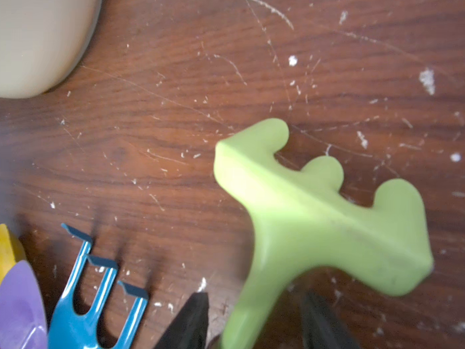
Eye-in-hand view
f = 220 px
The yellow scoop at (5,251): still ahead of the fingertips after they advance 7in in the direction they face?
no

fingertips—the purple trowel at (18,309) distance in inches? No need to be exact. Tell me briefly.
About 8in.

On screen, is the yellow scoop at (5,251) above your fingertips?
Yes.

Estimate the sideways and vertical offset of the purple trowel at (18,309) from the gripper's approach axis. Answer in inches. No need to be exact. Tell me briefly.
Go 7in to the left and 3in down.

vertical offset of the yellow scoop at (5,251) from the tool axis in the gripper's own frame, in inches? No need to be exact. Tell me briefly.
You'd move 2in down.

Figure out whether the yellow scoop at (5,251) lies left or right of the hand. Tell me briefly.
From what I can see, left.

